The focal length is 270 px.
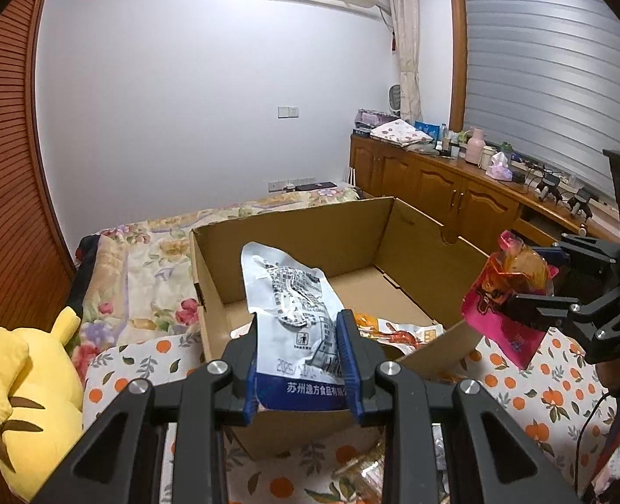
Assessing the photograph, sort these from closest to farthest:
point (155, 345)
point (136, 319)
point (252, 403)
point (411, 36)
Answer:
point (252, 403) → point (155, 345) → point (136, 319) → point (411, 36)

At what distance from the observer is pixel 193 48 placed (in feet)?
4.201

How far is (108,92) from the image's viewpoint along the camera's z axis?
3.797 feet

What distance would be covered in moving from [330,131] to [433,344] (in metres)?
2.171

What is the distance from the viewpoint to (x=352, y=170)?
2.263 meters

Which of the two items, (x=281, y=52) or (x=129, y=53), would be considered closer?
(x=129, y=53)

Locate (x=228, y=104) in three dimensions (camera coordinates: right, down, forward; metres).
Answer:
(-0.571, -1.032, 1.611)

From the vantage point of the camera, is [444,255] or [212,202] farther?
[212,202]

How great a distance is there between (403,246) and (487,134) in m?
1.709

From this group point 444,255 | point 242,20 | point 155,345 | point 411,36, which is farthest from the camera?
point 411,36

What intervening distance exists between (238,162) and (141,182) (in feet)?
2.461

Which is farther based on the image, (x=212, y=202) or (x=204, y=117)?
(x=212, y=202)

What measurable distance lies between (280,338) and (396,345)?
0.750 feet

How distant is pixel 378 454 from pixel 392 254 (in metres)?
0.296

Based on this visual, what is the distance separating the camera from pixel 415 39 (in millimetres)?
1476

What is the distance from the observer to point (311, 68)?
1.703m

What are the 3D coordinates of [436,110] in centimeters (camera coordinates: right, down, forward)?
(97.8, -108.1, 169.2)

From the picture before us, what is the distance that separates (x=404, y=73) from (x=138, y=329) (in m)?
2.261

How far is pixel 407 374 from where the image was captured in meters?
0.073

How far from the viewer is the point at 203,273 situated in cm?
26.5

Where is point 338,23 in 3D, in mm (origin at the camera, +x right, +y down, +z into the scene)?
(237, -1827, 1554)

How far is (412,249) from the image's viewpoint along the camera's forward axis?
0.371 metres

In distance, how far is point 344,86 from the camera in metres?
1.888
